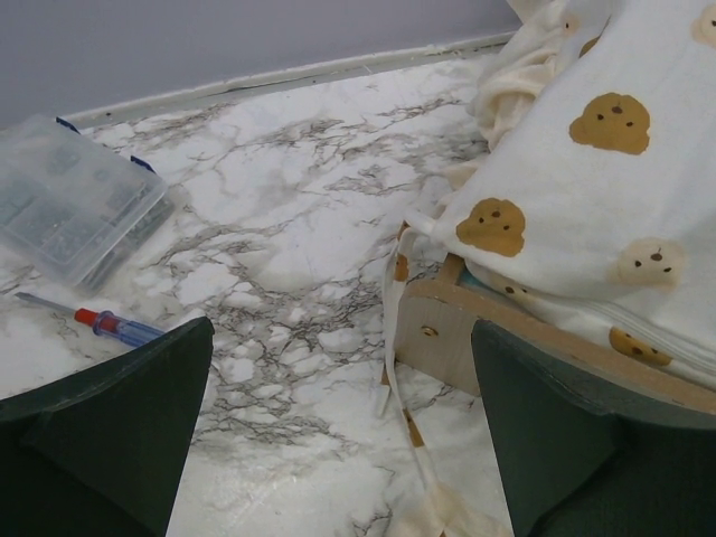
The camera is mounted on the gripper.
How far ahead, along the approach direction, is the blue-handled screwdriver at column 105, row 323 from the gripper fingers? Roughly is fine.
Looks like 14 centimeters.
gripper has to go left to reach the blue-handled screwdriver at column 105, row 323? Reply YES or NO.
YES
